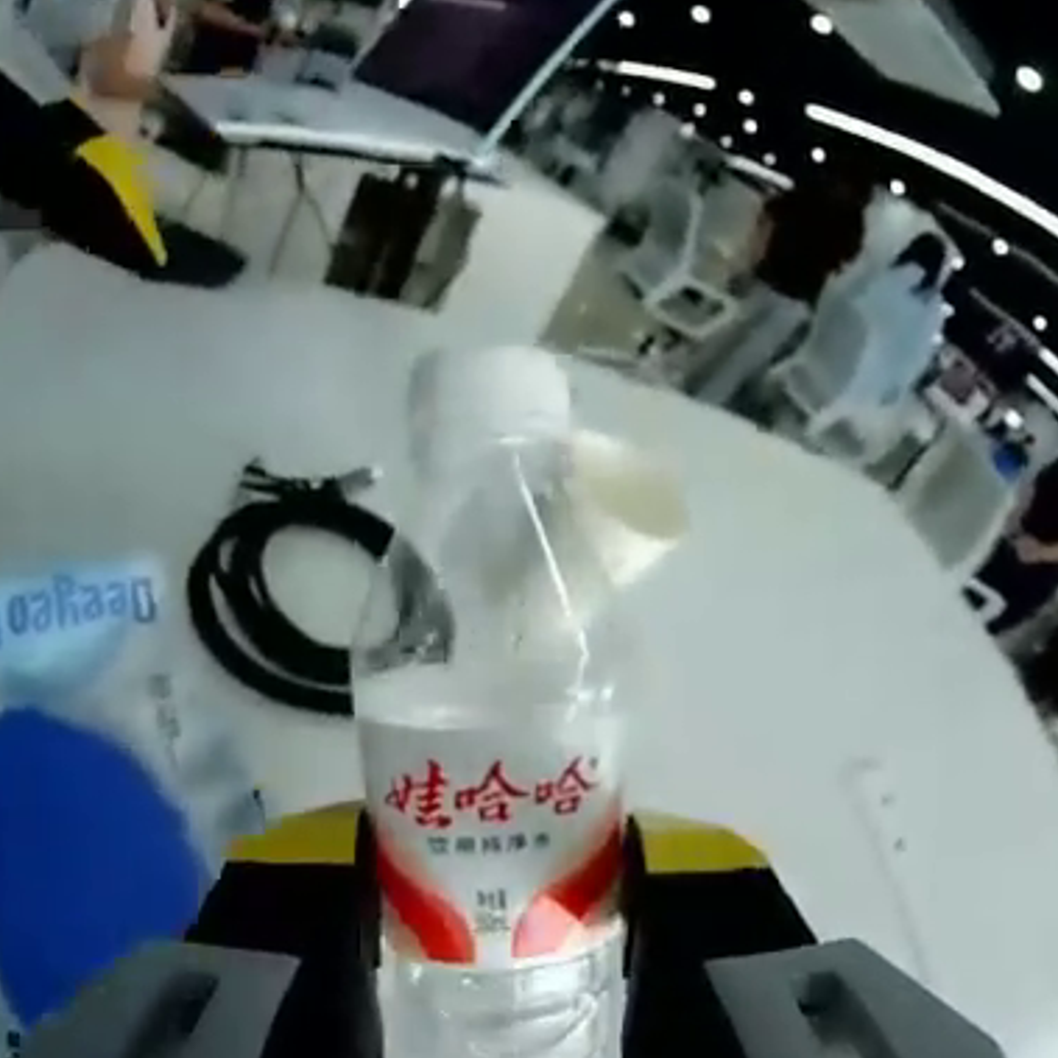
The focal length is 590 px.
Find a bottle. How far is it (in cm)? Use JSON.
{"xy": [492, 693], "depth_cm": 8.8}
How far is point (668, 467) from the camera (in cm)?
48.5
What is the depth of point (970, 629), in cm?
62.3
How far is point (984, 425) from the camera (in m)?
2.34
